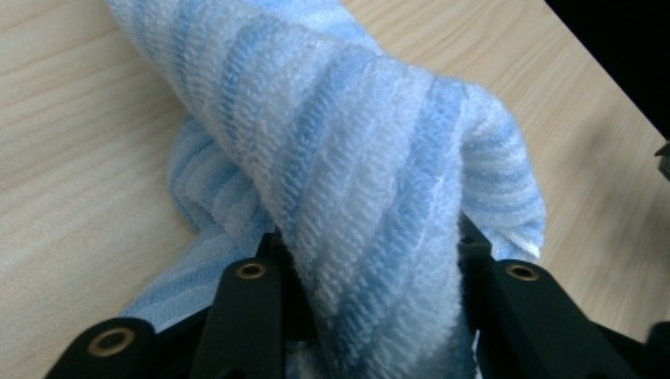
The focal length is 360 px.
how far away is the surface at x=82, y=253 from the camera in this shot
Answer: 11.8 cm
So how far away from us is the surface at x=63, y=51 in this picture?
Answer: 13.8 cm
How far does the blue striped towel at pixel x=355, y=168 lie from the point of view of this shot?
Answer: 7.4 cm
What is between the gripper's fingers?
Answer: A soft piece of cloth
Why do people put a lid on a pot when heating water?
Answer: A lid keeps the heat in, so the water boils faster.
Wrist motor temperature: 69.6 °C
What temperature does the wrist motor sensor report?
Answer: 69.6 °C
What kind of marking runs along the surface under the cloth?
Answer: Wood grain
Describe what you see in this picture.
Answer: A black gripper holds a bunched-up blue and white striped towel over a light wood-grain surface.
